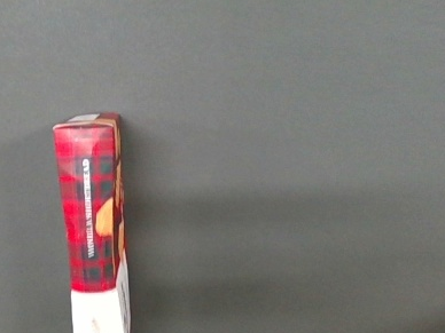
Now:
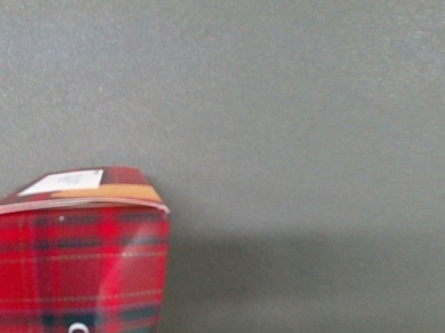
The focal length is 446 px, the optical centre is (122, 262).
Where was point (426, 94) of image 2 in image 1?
[262, 79]
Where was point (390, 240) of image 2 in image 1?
[247, 154]
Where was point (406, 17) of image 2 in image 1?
[251, 41]
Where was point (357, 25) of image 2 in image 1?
[227, 44]
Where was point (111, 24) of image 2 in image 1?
[107, 44]
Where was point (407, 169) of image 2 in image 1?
[255, 117]
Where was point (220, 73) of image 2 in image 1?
[160, 68]
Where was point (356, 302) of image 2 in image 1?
[230, 186]
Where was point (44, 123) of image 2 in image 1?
[74, 92]
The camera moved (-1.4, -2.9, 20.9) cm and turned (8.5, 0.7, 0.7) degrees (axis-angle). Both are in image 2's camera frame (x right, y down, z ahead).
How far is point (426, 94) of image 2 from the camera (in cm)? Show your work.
Match in image 1: (262, 79)
Lens distortion: small
With the camera's turn undone = (262, 79) rotated by (-8.5, -0.7, -0.7) degrees = (248, 151)
Disparity in x = 248 - 426 = -178 px
Pixels from centre = 248 - 122 = 126 px
Depth = (focal length * move right - pixels from centre * move ahead) / disparity = (446 * (-1.4) - 126 * 20.9) / (-178) = (-624.4 - 2633.4) / (-178) = -3257.8 / (-178) = 18.3 cm
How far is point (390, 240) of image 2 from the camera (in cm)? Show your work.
Match in image 1: (247, 154)
Lens distortion: small
With the camera's turn undone = (247, 154) rotated by (-8.5, -0.7, -0.7) degrees = (237, 221)
Disparity in x = 237 - 390 = -153 px
Pixels from centre = 237 - 122 = 115 px
Depth = (focal length * move right - pixels from centre * move ahead) / disparity = (446 * (-1.4) - 115 * 20.9) / (-153) = (-624.4 - 2403.5) / (-153) = -3027.9 / (-153) = 19.8 cm
